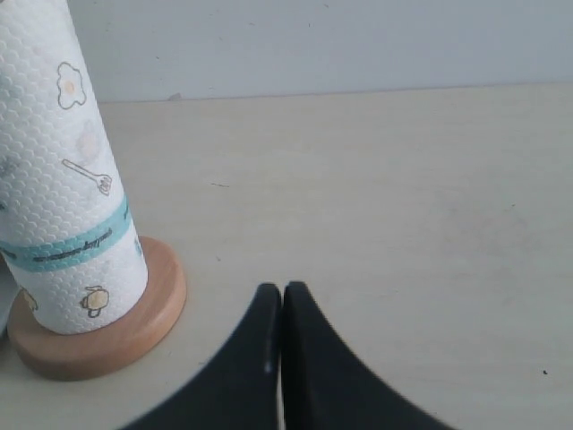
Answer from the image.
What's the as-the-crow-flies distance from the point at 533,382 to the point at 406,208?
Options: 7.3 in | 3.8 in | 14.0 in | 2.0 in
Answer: 7.3 in
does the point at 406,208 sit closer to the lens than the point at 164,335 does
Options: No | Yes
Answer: No
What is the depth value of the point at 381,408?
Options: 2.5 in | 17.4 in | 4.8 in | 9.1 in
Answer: 2.5 in
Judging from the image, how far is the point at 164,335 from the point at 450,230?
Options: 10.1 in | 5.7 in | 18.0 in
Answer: 10.1 in
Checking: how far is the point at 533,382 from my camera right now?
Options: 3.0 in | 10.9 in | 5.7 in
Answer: 10.9 in
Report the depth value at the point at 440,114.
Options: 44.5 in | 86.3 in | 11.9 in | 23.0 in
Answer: 23.0 in
